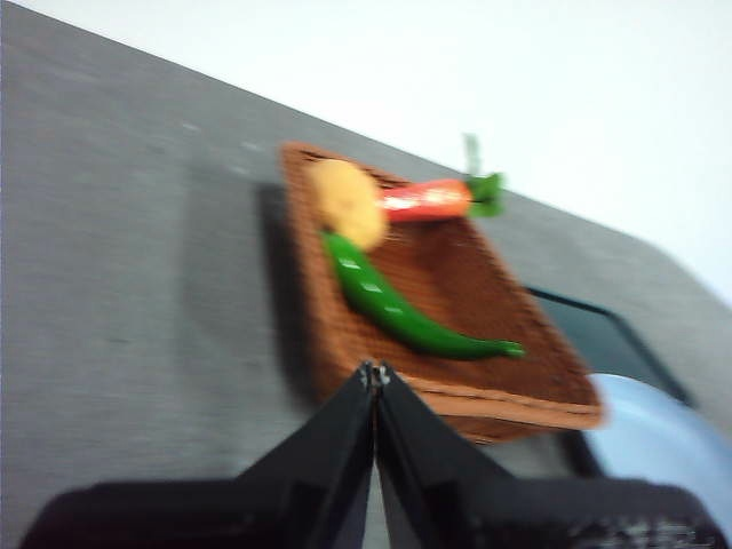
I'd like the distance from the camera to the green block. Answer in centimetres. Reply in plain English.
I don't see any green block in this image.
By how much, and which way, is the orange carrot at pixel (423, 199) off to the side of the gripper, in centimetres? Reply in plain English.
4.4 centimetres right, approximately.
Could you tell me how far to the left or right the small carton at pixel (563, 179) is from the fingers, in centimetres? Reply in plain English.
I can't tell, because I don't see any small carton.
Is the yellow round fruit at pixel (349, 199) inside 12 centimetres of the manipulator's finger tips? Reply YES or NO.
NO.
